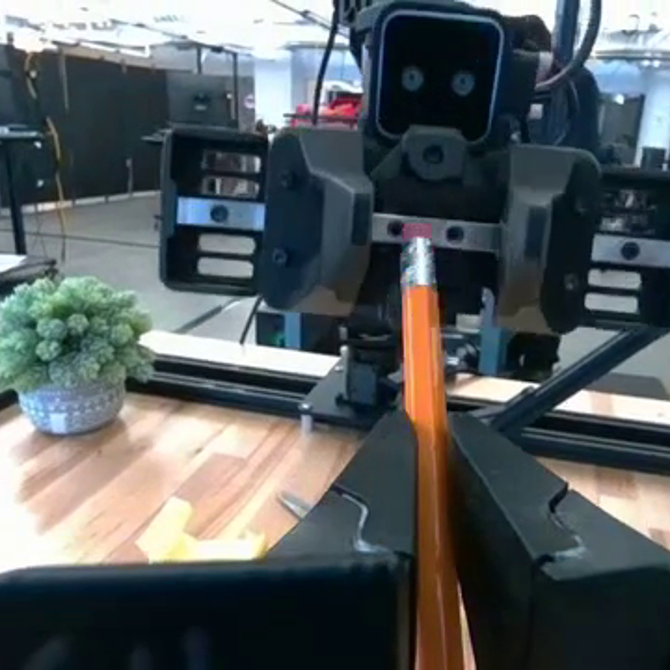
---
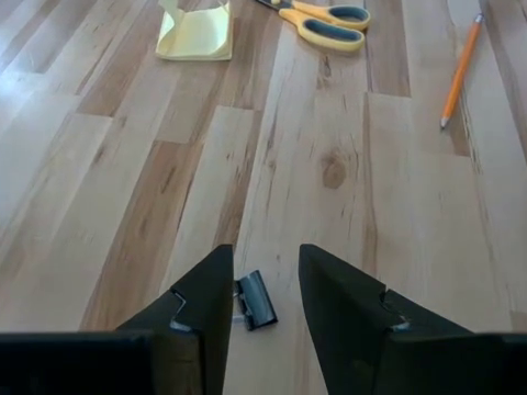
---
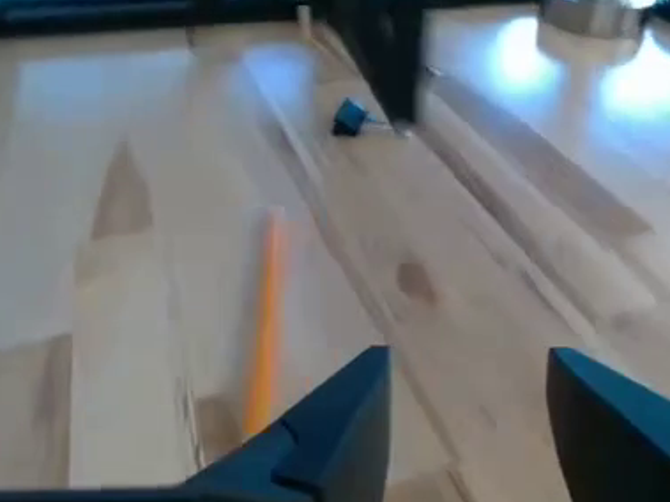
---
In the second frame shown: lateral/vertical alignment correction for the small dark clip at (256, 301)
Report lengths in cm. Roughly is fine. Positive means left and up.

(0, -9)

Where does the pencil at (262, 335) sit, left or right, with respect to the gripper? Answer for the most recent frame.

left

